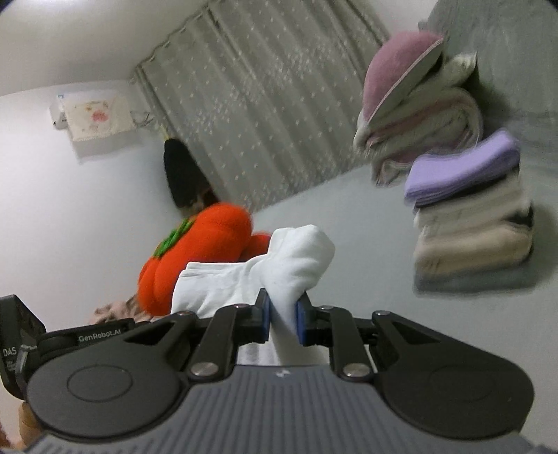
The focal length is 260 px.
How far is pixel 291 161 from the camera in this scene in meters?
2.397

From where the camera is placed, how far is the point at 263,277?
0.496 ft

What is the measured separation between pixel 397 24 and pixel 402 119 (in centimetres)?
144.3

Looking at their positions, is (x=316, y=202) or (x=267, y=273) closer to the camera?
(x=267, y=273)

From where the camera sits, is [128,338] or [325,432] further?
[128,338]

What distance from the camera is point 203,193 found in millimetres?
2650

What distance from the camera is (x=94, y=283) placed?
1.610 m

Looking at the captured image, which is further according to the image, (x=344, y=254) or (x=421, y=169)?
(x=344, y=254)

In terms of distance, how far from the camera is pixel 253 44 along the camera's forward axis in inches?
77.68

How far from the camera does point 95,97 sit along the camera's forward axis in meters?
1.906

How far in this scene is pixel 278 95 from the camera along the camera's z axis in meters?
2.151

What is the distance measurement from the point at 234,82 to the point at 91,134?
1.446 m

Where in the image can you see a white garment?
[244,276]

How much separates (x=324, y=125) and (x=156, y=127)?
1.963 metres

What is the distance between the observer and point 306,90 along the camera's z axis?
81.79 inches

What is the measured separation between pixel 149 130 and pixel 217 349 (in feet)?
10.505

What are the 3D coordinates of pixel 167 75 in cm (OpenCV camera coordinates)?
(-126.2, -173.1, 230.9)

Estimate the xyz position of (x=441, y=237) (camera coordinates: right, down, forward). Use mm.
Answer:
(218, 6, 313)
